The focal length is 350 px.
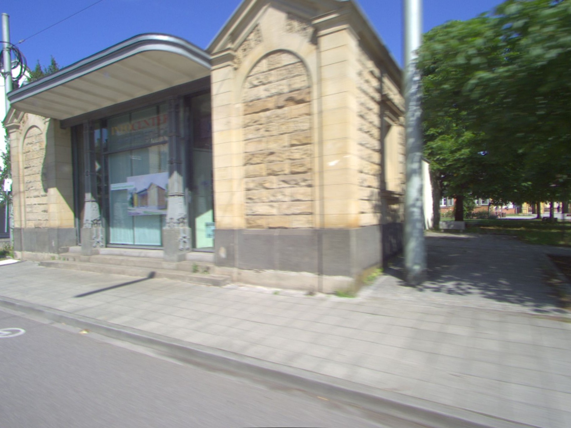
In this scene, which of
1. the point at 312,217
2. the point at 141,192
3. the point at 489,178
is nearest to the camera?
the point at 312,217

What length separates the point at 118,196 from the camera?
9718mm

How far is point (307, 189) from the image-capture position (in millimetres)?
6011

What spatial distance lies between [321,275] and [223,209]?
8.09 feet

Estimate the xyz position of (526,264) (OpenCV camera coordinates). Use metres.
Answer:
(5.31, 1.06, 7.73)

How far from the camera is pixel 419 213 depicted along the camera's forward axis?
18453 millimetres

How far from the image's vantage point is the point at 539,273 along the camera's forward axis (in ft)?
22.5

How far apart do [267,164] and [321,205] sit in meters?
1.32

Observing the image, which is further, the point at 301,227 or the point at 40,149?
the point at 40,149

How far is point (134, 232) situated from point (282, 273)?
5.40m

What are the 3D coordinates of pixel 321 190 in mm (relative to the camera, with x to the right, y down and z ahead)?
(610, -389, 6016)

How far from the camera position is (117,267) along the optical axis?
8347 mm

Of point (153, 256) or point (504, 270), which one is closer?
point (504, 270)

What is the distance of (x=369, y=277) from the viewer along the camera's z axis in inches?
265

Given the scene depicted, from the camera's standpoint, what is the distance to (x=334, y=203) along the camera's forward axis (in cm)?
659

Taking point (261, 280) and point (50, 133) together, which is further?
point (50, 133)

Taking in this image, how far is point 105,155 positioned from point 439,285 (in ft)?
31.3

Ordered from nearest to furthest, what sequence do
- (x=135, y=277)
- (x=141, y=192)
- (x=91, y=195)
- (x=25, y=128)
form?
(x=135, y=277), (x=141, y=192), (x=91, y=195), (x=25, y=128)

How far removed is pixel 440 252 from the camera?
30.1ft

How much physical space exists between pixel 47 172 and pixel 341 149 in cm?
911

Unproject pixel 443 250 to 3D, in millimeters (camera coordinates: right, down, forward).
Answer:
(4235, 940, 9398)

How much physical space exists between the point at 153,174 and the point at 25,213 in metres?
5.96

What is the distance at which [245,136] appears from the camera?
684 centimetres
